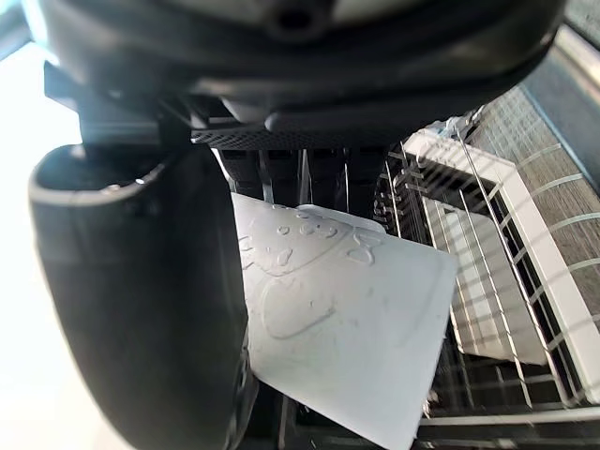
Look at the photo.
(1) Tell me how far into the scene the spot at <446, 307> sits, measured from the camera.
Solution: 3.4 inches.
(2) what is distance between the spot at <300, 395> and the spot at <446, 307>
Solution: 2.0 inches.
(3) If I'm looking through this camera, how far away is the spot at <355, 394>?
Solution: 3.1 inches.
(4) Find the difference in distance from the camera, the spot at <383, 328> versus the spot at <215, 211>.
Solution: 0.9 inches.
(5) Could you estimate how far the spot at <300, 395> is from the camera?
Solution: 3.1 inches.
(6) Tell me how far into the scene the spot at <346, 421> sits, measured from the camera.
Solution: 2.9 inches.
